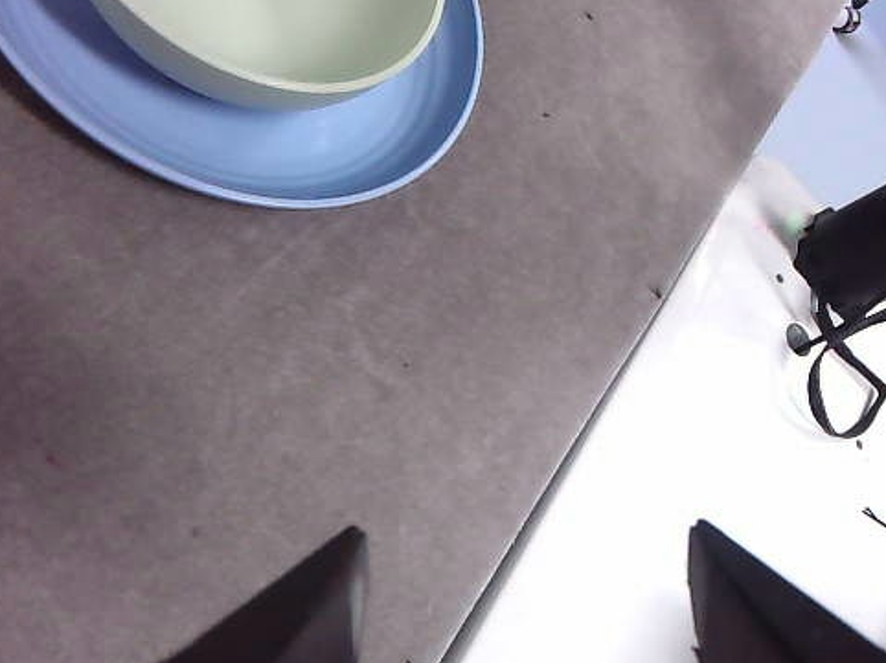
* **lateral correction for the plate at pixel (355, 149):** left
* **lateral correction for the bowl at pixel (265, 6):** left
* **TCP approach offset of the bowl:** 26.9 cm
* **vertical error from the gripper's centerline to the plate, wrist view:** 2.7 cm up
